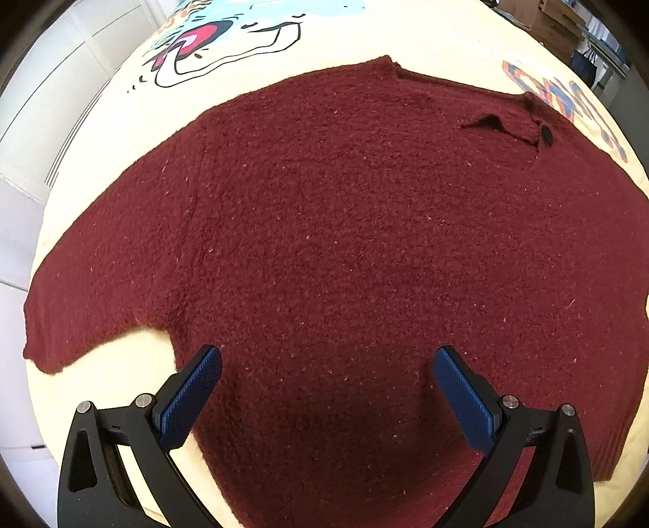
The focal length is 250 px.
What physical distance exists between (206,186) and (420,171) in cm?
14.6

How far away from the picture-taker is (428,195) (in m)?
0.146

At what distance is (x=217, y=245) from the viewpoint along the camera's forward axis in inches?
5.73

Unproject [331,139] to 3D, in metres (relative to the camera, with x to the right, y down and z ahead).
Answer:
(0.003, -0.091, 0.157)

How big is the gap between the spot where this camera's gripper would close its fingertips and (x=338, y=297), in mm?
22

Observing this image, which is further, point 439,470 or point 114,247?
point 114,247

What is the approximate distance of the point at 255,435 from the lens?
12.2cm

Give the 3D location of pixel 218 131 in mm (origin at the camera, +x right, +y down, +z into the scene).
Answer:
(-84, -109, 162)

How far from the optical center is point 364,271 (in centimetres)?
13.8

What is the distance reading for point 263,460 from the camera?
0.119m

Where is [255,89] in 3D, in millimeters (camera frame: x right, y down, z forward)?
(-73, -187, 201)

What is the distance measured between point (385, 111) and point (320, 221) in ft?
0.352

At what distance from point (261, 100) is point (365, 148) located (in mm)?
99

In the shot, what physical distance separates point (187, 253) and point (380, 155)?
5.61 inches

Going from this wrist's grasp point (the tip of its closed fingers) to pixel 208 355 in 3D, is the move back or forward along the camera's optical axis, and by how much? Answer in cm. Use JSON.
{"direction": "back", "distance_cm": 3.2}

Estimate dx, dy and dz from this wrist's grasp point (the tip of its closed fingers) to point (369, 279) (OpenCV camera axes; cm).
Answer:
(2.4, -3.0, 0.6)

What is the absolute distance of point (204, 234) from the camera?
14.7cm

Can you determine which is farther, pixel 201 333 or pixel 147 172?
pixel 147 172

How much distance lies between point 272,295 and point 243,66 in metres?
0.287

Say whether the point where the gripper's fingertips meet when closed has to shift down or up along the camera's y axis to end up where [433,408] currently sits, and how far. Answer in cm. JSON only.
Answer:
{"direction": "down", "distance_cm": 4.5}

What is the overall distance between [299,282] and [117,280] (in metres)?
0.150

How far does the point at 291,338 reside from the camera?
0.434ft

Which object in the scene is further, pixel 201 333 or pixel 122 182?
pixel 122 182

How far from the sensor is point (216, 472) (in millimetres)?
116

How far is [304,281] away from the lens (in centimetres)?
13.9
